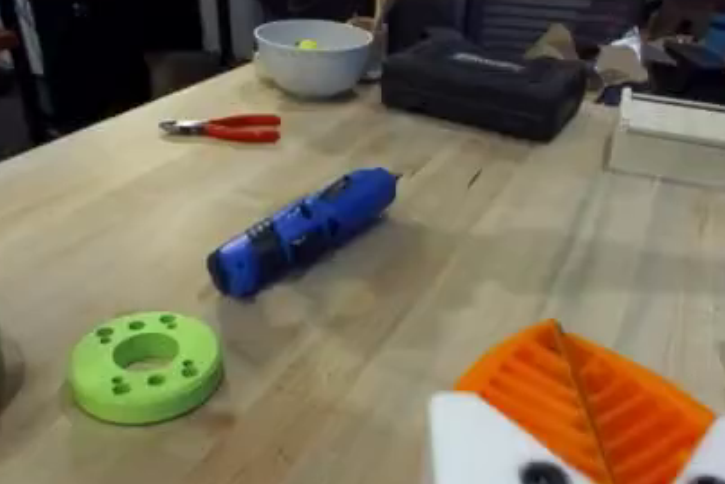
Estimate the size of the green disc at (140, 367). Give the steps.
True size ≈ 8.5 cm
Edge pixels: (71, 367), (222, 367)
Apparent size = 222 - 71 = 151 px
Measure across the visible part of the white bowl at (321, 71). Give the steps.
True size ≈ 13.7 cm
Edge pixels: (258, 58), (367, 58)
Apparent size = 367 - 258 = 109 px
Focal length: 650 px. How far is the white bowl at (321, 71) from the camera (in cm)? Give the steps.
Depth = focal length · true size / apparent size = 650 · 13.7 / 109 = 81.7 cm
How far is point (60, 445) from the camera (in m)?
0.362
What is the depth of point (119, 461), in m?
0.355
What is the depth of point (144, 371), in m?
0.409
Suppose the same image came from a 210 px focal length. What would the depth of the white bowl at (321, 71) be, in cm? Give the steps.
Depth = focal length · true size / apparent size = 210 · 13.7 / 109 = 26.4 cm
